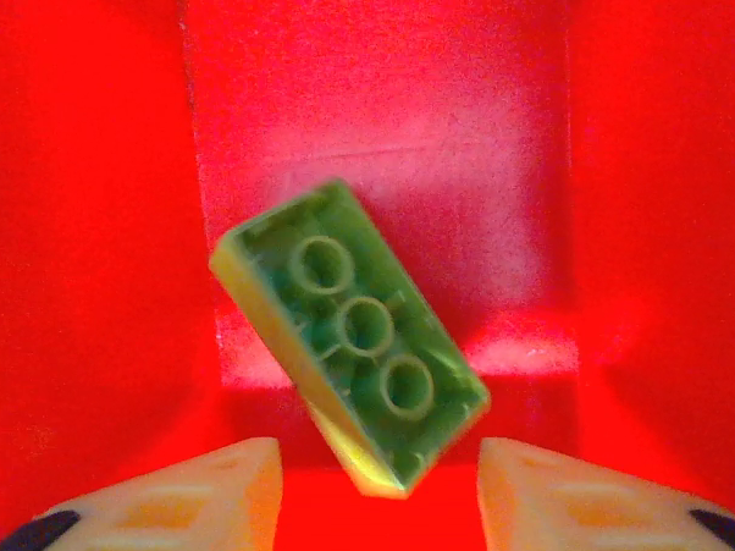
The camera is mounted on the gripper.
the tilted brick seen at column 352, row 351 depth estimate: 100 millimetres.
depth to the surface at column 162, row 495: 70 millimetres.
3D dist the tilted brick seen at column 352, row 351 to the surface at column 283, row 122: 63 millimetres.
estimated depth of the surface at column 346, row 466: 112 millimetres.
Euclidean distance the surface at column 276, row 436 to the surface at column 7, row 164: 89 millimetres.
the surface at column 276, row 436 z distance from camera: 132 millimetres.
